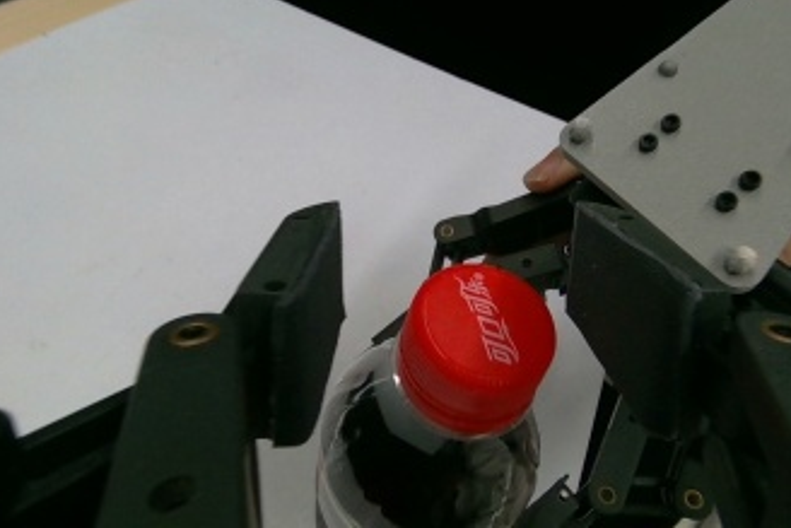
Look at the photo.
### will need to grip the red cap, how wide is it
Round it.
Somewhere near 1in.

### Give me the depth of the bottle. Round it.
Roughly 4in.

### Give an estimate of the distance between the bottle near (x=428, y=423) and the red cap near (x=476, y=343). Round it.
Looks like 1in.

